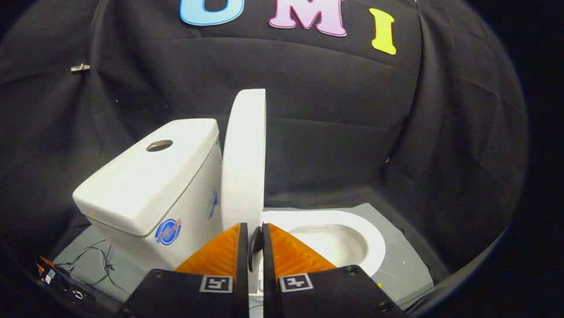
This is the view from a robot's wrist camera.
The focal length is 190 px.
Can you tell how far the spot at pixel [301, 49] is from the camera? Roughly is fine. Don't use digits.
Answer:
Six hundred seventy-eight millimetres
Note to self: check how much farther the spot at pixel [379, 251] is from the camera than the blue round sticker at [168, 231]. Roughly is fine. Don't use digits.
Answer:
Two hundred fifty-four millimetres
Checking: how far is the spot at pixel [164, 14] from my camera right now? Roughly is fine. Don't use digits.
Answer:
Four hundred forty-eight millimetres
